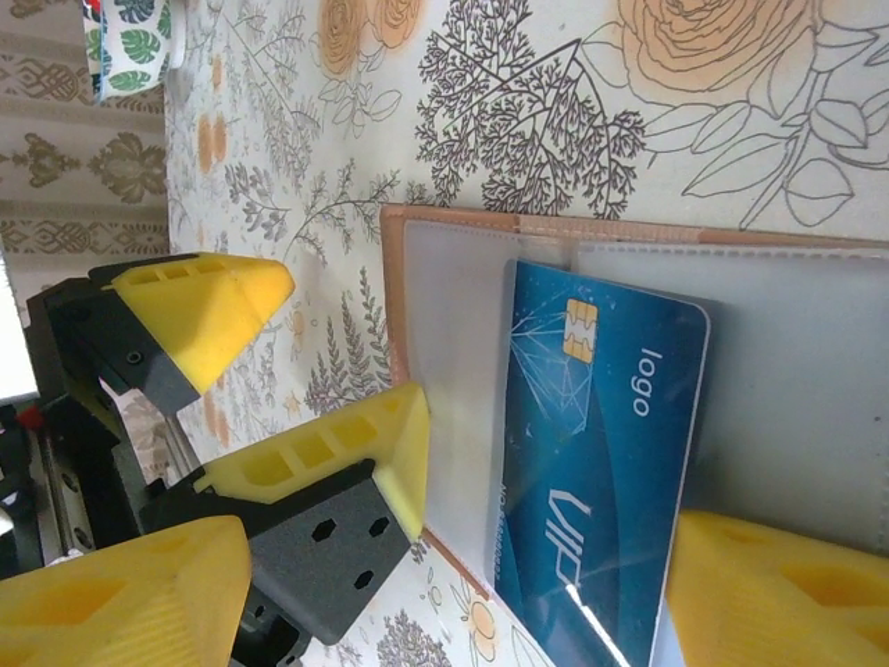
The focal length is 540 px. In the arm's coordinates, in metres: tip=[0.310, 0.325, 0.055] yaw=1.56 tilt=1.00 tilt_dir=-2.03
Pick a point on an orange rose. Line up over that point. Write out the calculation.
Orange rose: pixel (702, 52)
Going straight down, the gripper lands at: (585, 496)
Error right in the image: about 0.022 m
Error up in the image: about 0.083 m
Image right, in the arm's axes = (cos(yaw), sin(yaw)) = (cos(1.56), sin(1.56)) = (0.011, 1.000)
Image up, in the arm's axes = (-sin(yaw), cos(yaw)) = (-1.000, 0.011)
Move = error right * image right + error up * image up = 0.022 * (0.011, 1.000) + 0.083 * (-1.000, 0.011) = (-0.083, 0.023) m
Target = tip + move = (0.310, 0.325) + (-0.083, 0.023) = (0.227, 0.348) m
Length of the move = sqrt((-0.083)^2 + 0.023^2) = 0.086 m
Lined up before the move (within 0.02 m)? 0.086 >= 0.02, so no
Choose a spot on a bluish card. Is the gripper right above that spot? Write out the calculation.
Bluish card: pixel (606, 357)
Going straight down, the gripper lands at: (585, 496)
Error right in the image: about 0.006 m
Error up in the image: about 0.029 m
Image right, in the arm's axes = (cos(yaw), sin(yaw)) = (cos(1.56), sin(1.56)) = (0.011, 1.000)
Image up, in the arm's axes = (-sin(yaw), cos(yaw)) = (-1.000, 0.011)
Move = error right * image right + error up * image up = 0.006 * (0.011, 1.000) + 0.029 * (-1.000, 0.011) = (-0.029, 0.006) m
Target = tip + move = (0.310, 0.325) + (-0.029, 0.006) = (0.281, 0.331) m
Length of the move = sqrt((-0.029)^2 + 0.006^2) = 0.030 m
Lined up (within 0.02 m)? 0.030 >= 0.02, so no
